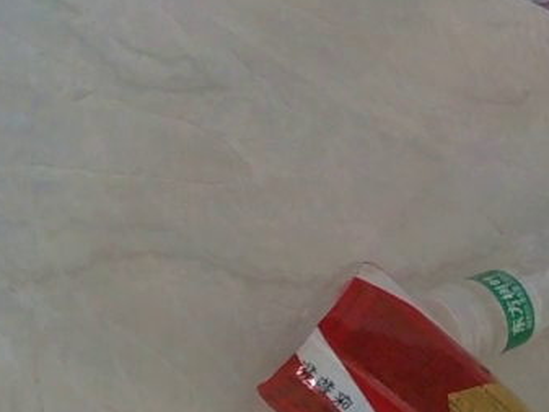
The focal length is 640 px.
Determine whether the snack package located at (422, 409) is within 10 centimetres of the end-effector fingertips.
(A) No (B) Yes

(A) No

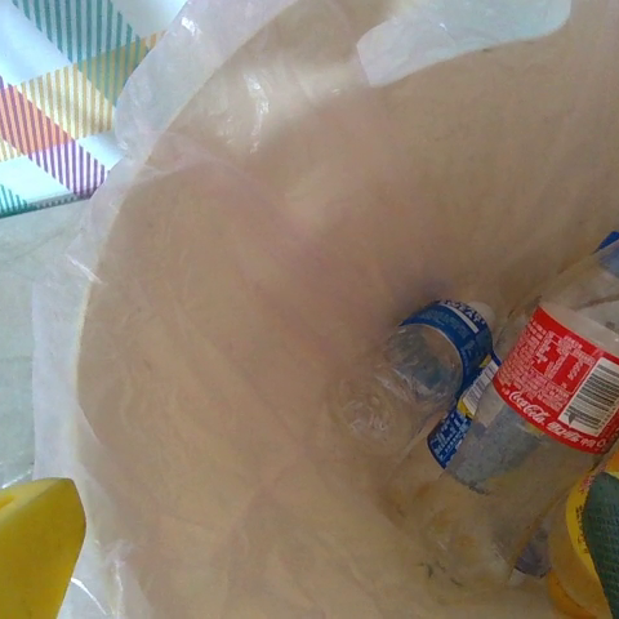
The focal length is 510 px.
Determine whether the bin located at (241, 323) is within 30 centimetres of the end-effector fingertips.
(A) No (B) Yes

(B) Yes

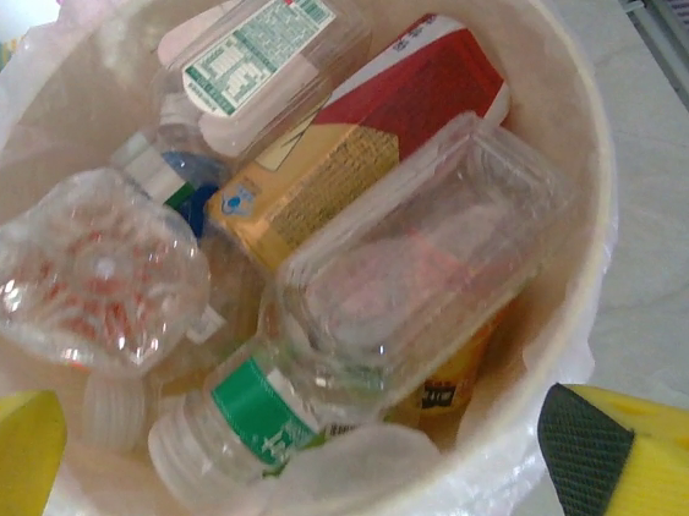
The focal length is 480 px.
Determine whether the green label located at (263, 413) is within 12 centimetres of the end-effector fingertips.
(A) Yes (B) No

(A) Yes

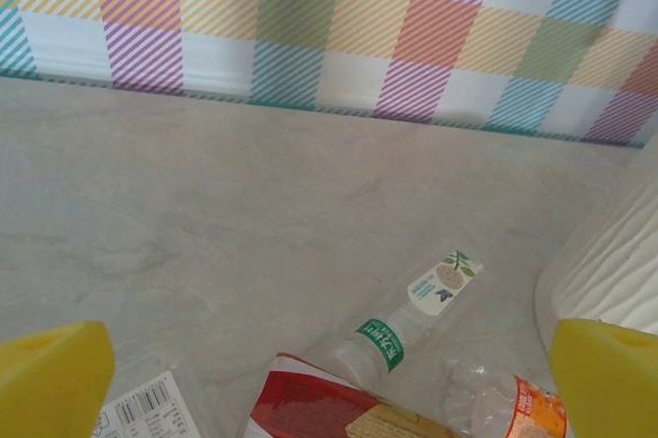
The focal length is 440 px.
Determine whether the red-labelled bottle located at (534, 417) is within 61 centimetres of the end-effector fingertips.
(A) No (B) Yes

(B) Yes

